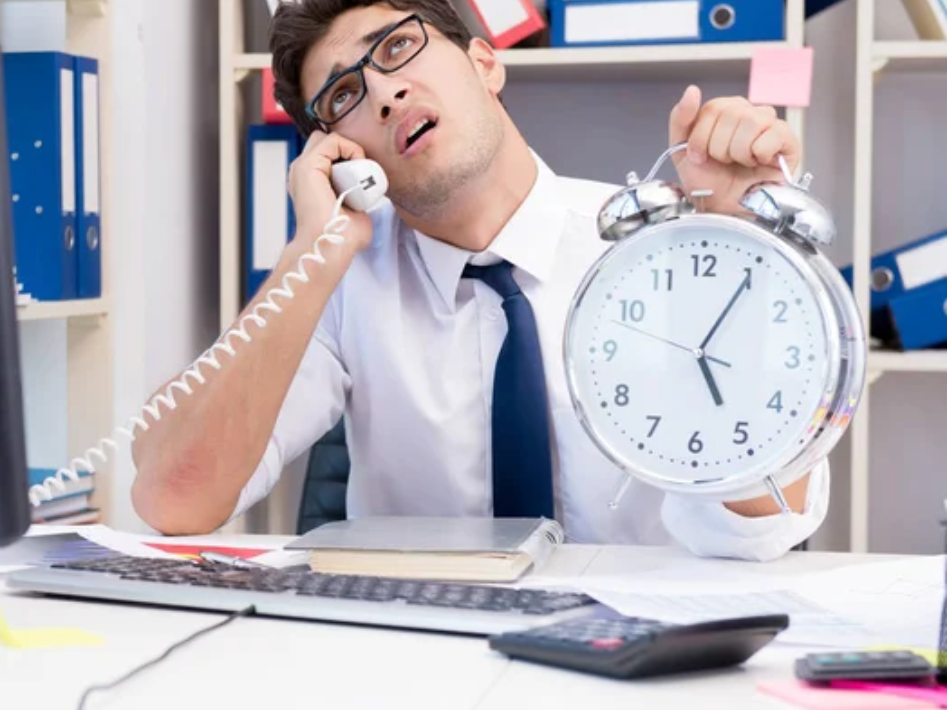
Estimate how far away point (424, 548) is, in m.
1.310
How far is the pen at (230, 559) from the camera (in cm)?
133.9
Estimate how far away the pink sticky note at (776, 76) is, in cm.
241.6
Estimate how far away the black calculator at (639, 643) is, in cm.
93.4
